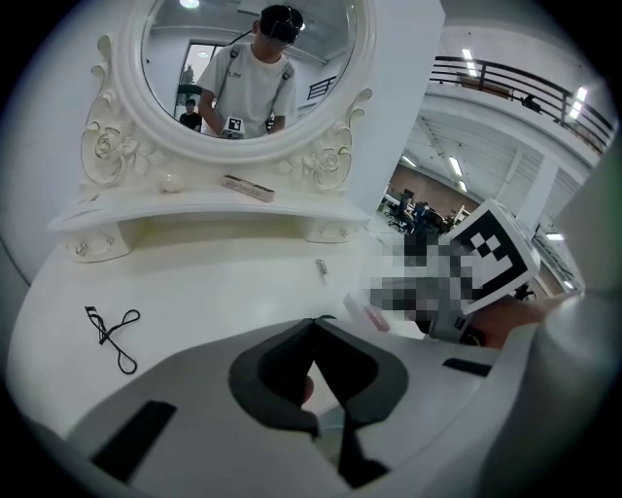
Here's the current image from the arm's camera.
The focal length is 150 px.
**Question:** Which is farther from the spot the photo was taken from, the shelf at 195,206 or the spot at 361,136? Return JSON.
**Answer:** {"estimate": "spot at 361,136"}

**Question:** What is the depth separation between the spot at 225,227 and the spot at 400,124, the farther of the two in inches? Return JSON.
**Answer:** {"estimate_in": 3.7}

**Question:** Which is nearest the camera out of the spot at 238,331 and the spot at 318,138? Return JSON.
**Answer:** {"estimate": "spot at 238,331"}

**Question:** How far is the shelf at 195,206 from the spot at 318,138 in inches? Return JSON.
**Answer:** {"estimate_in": 12.0}

